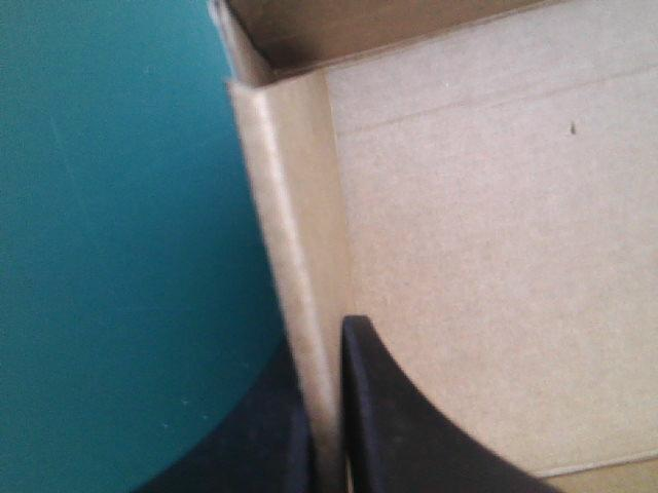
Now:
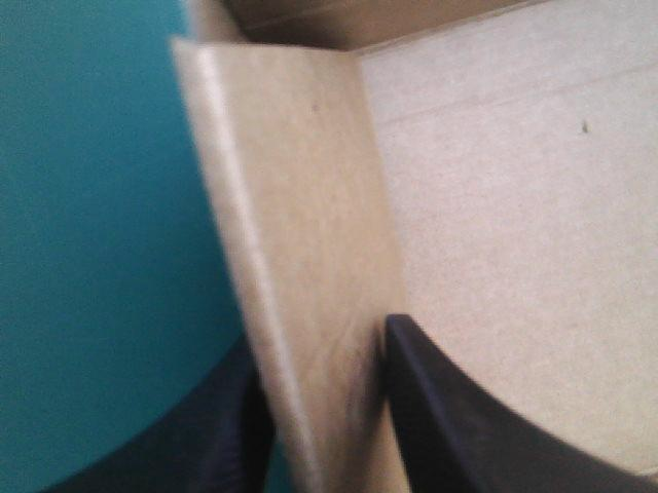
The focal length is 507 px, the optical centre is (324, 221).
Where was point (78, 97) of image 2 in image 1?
[127, 90]
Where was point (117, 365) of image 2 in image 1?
[151, 331]
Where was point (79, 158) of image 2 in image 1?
[126, 144]
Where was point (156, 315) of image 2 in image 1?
[188, 286]
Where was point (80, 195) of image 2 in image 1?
[125, 177]
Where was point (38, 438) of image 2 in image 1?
[75, 398]
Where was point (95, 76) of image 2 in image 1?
[143, 72]
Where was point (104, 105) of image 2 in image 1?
[149, 97]
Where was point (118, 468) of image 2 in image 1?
on the gripper
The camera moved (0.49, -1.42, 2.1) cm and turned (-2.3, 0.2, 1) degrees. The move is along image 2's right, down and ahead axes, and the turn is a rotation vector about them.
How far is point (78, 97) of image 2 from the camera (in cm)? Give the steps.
Match in image 1: (127, 90)
Lens distortion: small
Corrected for the turn = (127, 90) rotated by (2.3, -0.2, -1) degrees = (120, 71)
Parallax in x = 120 - 78 = 42 px
Pixels from centre = 120 - 324 = -204 px
Depth = (focal length * move right - pixels from centre * move ahead) / parallax = (507 * 0.49 - (-204) * 2.1) / 42 = (248.43 - (-428.4)) / 42 = 676.83 / 42 = 16.1 cm
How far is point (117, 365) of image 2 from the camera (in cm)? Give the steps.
Match in image 1: (151, 331)
Lens distortion: small
Corrected for the turn = (151, 331) rotated by (2.3, -0.2, -1) degrees = (152, 313)
Parallax in y = 313 - 365 = -52 px
Pixels from centre = 313 - 221 = 92 px
Depth = (focal length * move down - pixels from centre * move ahead) / parallax = (507 * (-1.42) - 92 * 2.1) / (-52) = (-719.94 - 193.2) / (-52) = -913.14 / (-52) = 17.6 cm
